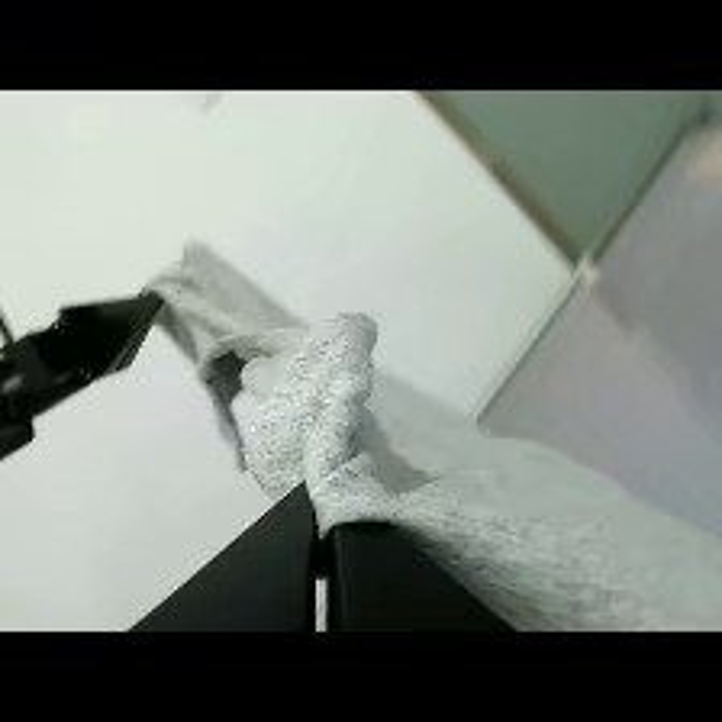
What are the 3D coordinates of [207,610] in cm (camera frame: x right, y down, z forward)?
(-1.8, 3.6, 12.7)

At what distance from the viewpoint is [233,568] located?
14.0cm

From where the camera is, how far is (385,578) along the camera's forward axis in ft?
0.472

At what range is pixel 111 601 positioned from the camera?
1.248m

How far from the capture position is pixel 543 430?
42.12 inches

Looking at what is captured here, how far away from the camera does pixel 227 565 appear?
0.464 ft

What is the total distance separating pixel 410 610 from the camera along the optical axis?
13.1 cm

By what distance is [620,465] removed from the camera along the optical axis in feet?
2.919

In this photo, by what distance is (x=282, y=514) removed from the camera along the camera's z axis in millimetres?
170

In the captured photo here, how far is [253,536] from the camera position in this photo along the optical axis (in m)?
0.157
